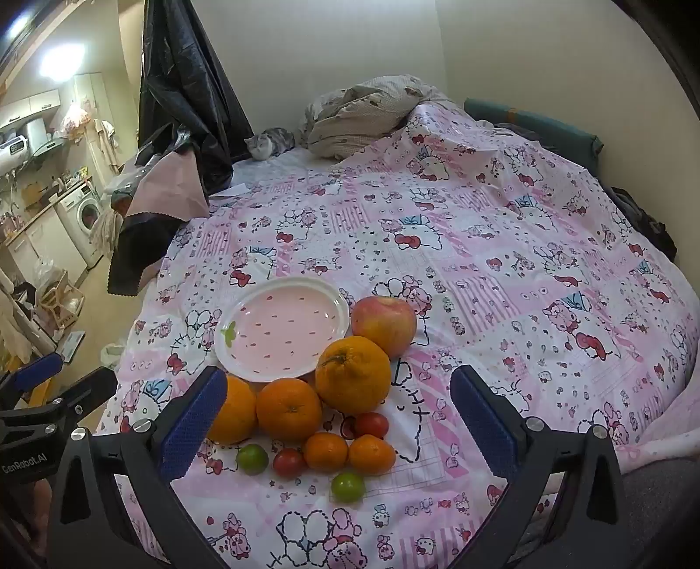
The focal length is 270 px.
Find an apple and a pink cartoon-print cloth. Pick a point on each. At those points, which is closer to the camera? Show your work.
Apple: pixel (387, 321), depth ≈ 30.1 cm
Pink cartoon-print cloth: pixel (521, 271), depth ≈ 38.1 cm
Comparison: 30.1 < 38.1
Closer to the camera: apple
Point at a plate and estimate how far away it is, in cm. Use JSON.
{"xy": [275, 332], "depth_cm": 39.2}
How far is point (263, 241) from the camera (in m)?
0.586
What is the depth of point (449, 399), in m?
0.266
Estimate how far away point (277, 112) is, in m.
1.300
